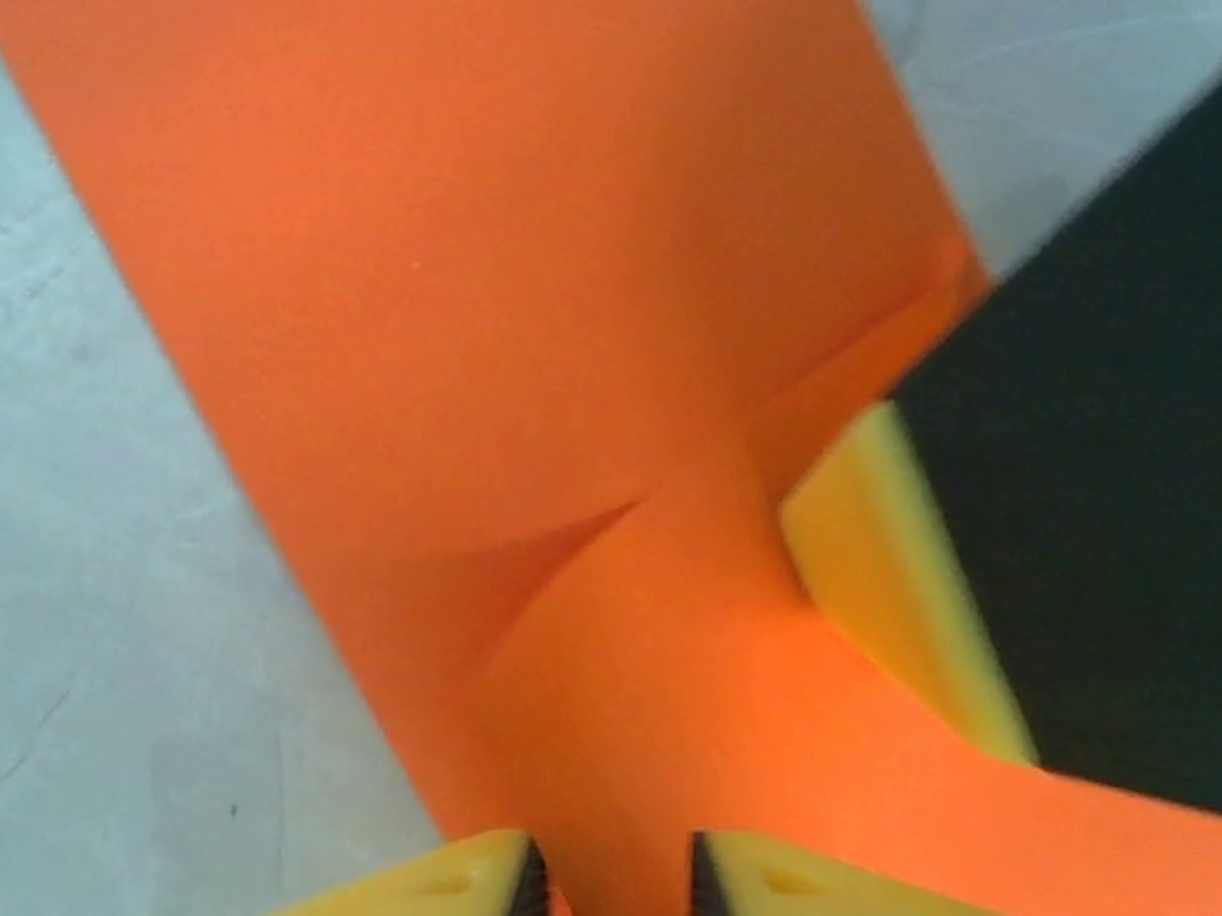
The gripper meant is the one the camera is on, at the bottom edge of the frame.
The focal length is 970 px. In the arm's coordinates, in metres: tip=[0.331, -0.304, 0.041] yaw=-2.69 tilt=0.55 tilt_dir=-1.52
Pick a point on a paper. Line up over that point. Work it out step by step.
Paper: pixel (477, 243)
Spot straight below the gripper: (579, 829)
Gap right in the image ≈ -0.012 m
Gap up in the image ≈ 0.068 m
Image right, in the arm's axes = (cos(yaw), sin(yaw)) = (cos(-2.69), sin(-2.69)) = (-0.900, -0.436)
Image up, in the arm's axes = (-sin(yaw), cos(yaw)) = (0.436, -0.900)
Move = gap right × image right + gap up × image up = -0.012 × (-0.900, -0.436) + 0.068 × (0.436, -0.900) = (0.040, -0.056) m
Goal = tip + move = (0.331, -0.304) + (0.040, -0.056) = (0.371, -0.360) m
Distance to move = √(0.040² + (-0.056)²) = 0.069 m
Lined up to begin with (within 0.02 m)? 0.069 ≥ 0.02, so no
